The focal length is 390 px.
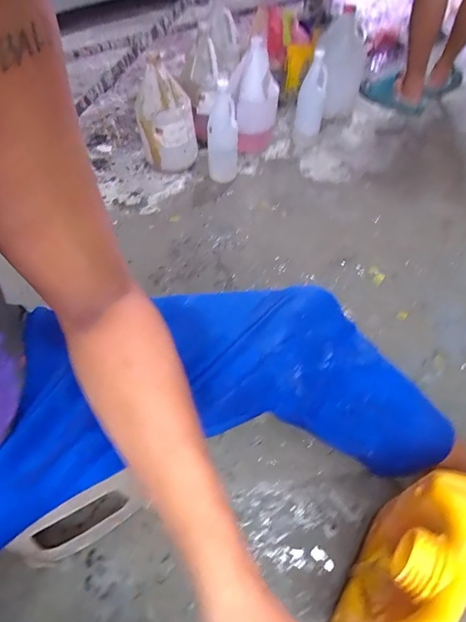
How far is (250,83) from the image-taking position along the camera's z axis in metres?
1.15

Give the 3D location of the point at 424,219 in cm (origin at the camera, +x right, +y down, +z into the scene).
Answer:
(52.2, -25.0, 105.5)

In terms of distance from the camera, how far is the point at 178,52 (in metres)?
1.69

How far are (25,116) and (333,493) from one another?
2.119ft

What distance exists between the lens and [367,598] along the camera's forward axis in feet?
1.59

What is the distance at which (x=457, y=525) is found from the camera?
15.01 inches

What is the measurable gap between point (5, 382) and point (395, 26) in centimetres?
227.0

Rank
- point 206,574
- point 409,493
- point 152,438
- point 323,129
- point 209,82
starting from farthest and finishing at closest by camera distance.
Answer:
1. point 323,129
2. point 209,82
3. point 409,493
4. point 152,438
5. point 206,574

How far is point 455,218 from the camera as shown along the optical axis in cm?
100.1

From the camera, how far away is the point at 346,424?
48.4cm

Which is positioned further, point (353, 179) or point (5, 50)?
point (353, 179)

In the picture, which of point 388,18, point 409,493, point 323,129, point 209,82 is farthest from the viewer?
point 388,18

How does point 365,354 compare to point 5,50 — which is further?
point 365,354

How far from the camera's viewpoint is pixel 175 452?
0.898 ft

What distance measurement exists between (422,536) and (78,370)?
37.4 centimetres

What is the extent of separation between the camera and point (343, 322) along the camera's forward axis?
46.8 cm

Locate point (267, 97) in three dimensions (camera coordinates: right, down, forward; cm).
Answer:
(10.0, -62.0, 112.3)

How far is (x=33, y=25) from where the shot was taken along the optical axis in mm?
181

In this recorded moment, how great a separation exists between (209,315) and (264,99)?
92.8 cm

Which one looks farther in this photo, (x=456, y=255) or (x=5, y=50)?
(x=456, y=255)

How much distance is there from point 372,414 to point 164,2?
242.2 centimetres

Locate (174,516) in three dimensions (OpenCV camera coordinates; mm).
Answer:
(-40, 141, 265)

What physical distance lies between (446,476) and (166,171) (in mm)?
1026
